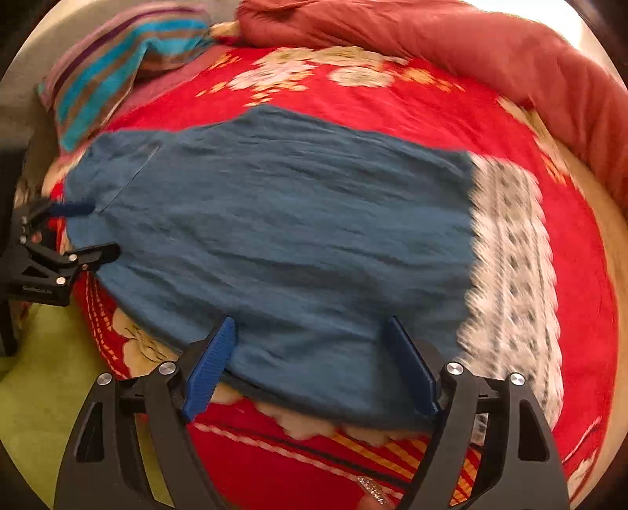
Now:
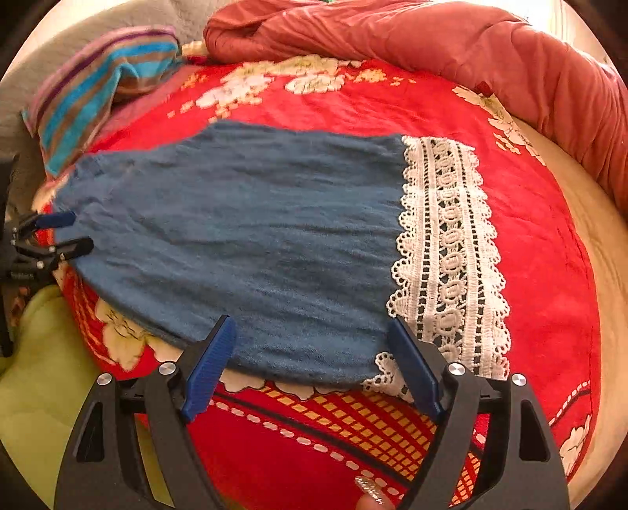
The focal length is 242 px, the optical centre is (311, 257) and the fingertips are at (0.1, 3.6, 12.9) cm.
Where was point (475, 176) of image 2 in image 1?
[538, 210]
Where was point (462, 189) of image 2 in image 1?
[529, 224]
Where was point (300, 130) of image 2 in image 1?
[356, 129]
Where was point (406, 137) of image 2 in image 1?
[471, 155]
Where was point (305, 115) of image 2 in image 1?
[357, 111]
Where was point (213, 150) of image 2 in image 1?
[260, 140]
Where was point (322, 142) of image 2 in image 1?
[388, 148]
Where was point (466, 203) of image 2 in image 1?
[533, 241]
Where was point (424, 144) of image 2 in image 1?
[492, 167]
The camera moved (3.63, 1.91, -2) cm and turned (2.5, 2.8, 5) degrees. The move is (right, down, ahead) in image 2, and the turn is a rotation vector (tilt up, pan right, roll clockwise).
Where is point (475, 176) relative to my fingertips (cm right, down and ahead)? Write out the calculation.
In image 1: (538, 210)
Lens distortion: too large to triangulate
Depth ≈ 15.4 cm
Right of the camera ≈ 13.2 cm
Down from the camera ≈ -6.6 cm
Offset = (right, down, depth) - fingertips = (13.2, -6.6, 15.4) - (0.1, 3.6, 12.9) = (13.1, -10.2, 2.5) cm
Is that point where the fingertips would close? no
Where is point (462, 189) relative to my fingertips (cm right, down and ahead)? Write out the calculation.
In image 1: (529, 224)
Lens distortion: too large to triangulate
Depth ≈ 14.7 cm
Right of the camera ≈ 11.1 cm
Down from the camera ≈ -5.0 cm
Offset = (right, down, depth) - fingertips = (11.1, -5.0, 14.7) - (0.1, 3.6, 12.9) = (11.0, -8.6, 1.8) cm
Is that point where the fingertips would close? no
